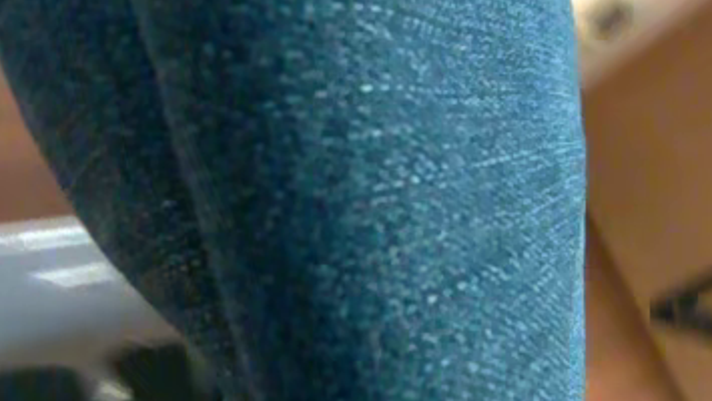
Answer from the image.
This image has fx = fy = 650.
pixel <656, 269> depth: 37.7 inches
depth at pixel <331, 363>: 2.5 inches
viewer distance to pixel <642, 277>: 38.2 inches
depth to pixel <309, 39>: 2.6 inches
pixel <396, 381> depth estimate: 2.5 inches
distance camera to pixel <31, 227>: 17.1 inches
range pixel <656, 269> to pixel <31, 227>: 33.6 inches
